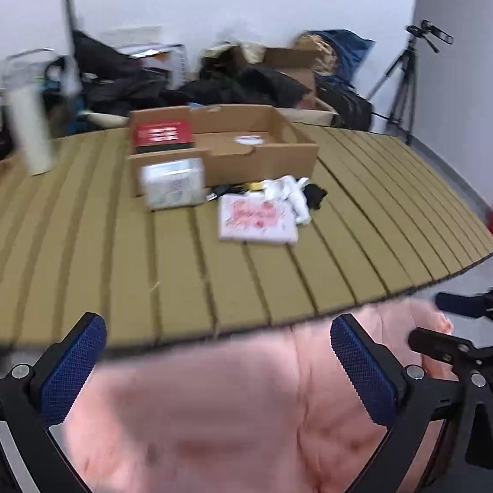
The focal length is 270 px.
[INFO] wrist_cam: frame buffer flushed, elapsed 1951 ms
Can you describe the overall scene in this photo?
A brownish striped surface holds an open cardboard box with a few small packets and some black and white items beside it. Behind it is a clutter of dark bags and fabric near a pale wall, with a tripod to the right. Pink, puffy fabric fills the foreground between the gripper's two blue-padded fingers.
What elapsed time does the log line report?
1951 ms
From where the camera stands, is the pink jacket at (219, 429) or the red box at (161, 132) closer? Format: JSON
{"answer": "pink jacket"}
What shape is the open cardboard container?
It is a shallow rectangular box.
